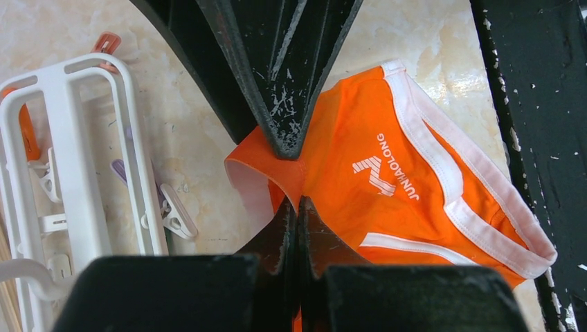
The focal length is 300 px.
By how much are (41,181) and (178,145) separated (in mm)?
138

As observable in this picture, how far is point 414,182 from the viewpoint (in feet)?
0.73

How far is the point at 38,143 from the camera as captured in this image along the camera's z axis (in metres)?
0.30

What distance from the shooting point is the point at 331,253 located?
0.262 ft

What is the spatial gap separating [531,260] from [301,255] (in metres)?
0.18

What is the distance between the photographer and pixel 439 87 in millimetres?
239

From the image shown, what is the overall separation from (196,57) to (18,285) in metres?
0.26

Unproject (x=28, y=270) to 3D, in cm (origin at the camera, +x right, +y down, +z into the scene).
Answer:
(-16.8, 6.5, 18.5)

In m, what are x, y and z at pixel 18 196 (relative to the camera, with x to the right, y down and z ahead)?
(-0.234, 0.026, 0.247)

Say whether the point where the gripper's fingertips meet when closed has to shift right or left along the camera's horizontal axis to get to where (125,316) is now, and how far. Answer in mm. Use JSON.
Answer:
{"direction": "left", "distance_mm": 17}

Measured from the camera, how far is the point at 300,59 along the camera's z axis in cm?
11.7

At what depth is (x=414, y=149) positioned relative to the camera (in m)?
0.23

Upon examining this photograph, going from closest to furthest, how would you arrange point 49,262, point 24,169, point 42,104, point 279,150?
1. point 279,150
2. point 24,169
3. point 49,262
4. point 42,104

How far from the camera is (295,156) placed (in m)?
0.13

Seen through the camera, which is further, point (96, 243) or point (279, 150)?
point (96, 243)

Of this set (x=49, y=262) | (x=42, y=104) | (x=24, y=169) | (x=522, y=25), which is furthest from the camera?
(x=42, y=104)

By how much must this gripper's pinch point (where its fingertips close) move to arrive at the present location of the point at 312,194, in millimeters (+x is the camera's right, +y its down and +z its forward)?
(11, 2, 77)

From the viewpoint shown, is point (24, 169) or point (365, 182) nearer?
point (365, 182)

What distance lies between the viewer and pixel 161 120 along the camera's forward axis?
0.924ft

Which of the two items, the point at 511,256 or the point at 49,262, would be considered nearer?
the point at 511,256

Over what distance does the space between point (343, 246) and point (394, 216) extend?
14.6 centimetres

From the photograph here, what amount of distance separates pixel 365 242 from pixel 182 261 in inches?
7.76

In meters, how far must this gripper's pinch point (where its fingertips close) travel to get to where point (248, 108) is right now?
0.06

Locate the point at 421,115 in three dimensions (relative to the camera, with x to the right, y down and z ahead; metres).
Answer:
(0.097, -0.040, 0.236)

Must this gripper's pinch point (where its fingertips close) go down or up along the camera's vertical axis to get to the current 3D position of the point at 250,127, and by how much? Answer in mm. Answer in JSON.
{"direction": "up", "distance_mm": 39}

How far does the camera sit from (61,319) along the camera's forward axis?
0.03 metres

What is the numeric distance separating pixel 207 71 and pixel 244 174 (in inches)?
2.09
